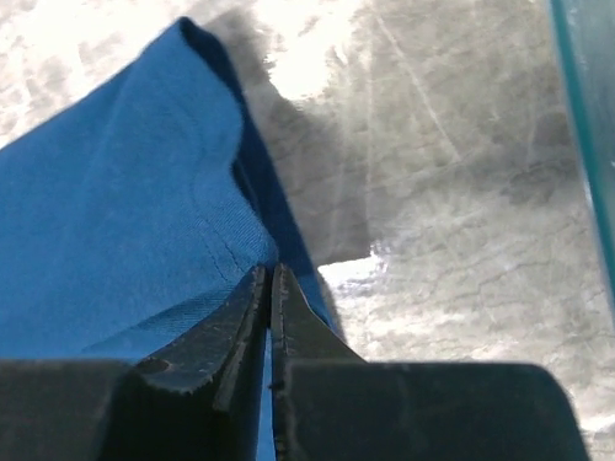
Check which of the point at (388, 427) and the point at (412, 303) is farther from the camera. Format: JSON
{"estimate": "point at (412, 303)"}
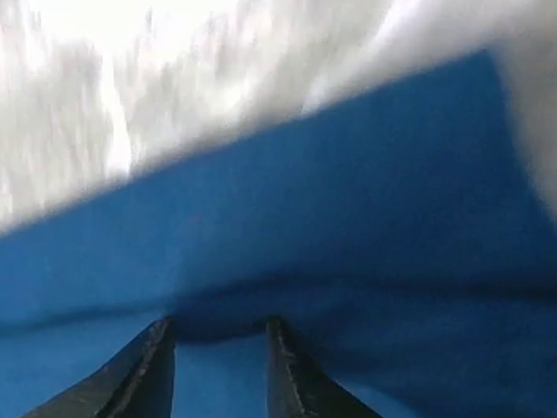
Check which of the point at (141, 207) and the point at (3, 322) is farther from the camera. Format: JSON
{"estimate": "point at (3, 322)"}
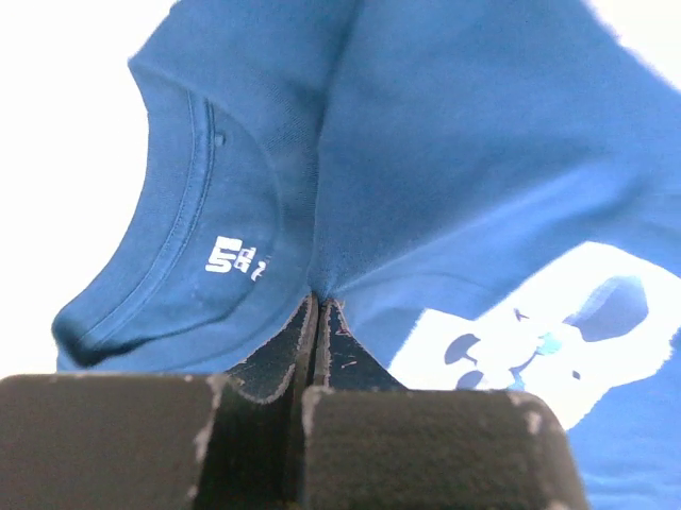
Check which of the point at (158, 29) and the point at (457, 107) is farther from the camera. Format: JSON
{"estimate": "point at (457, 107)"}
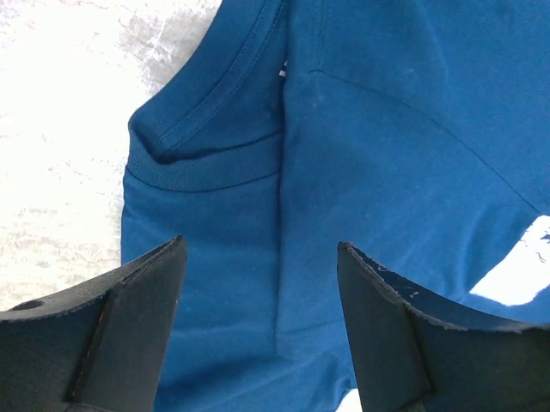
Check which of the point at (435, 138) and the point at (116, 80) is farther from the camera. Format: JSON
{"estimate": "point at (435, 138)"}
